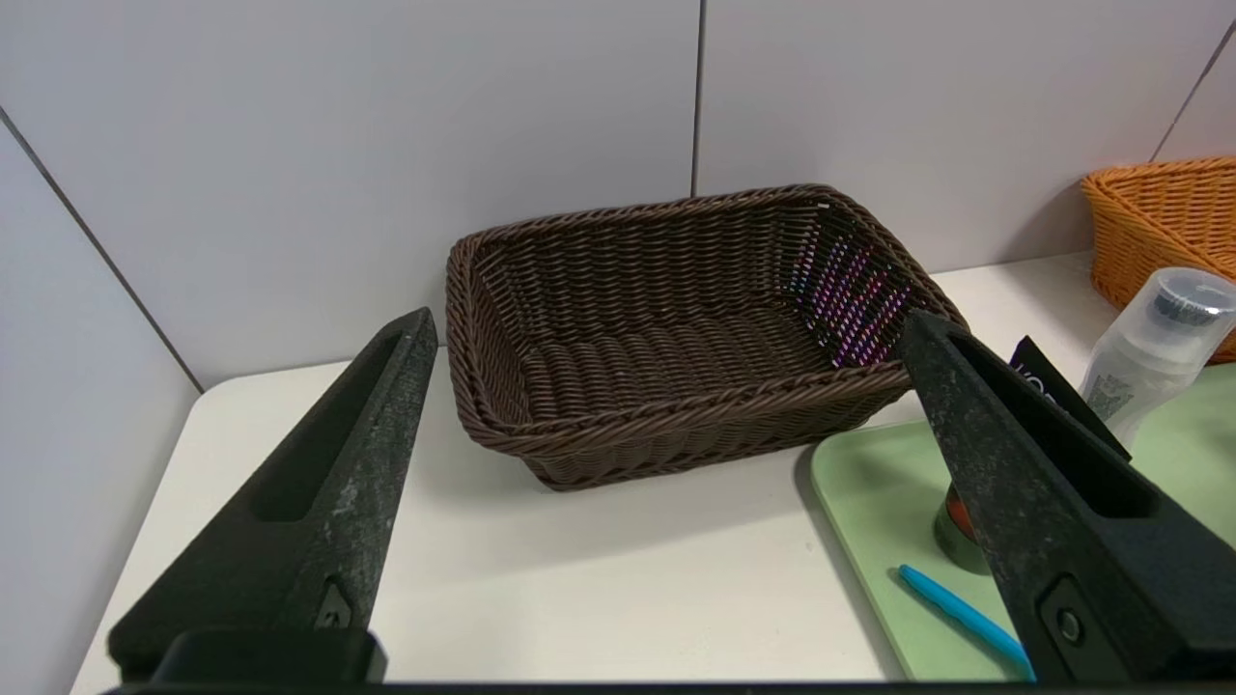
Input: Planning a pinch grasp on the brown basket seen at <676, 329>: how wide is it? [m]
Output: 0.187 meters
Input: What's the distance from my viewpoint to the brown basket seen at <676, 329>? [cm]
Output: 49.8 centimeters
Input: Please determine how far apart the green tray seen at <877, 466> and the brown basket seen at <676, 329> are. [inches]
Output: 7.0 inches
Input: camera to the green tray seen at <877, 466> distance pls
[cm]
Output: 40.4 centimeters
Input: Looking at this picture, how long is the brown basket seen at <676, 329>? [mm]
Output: 297 millimeters
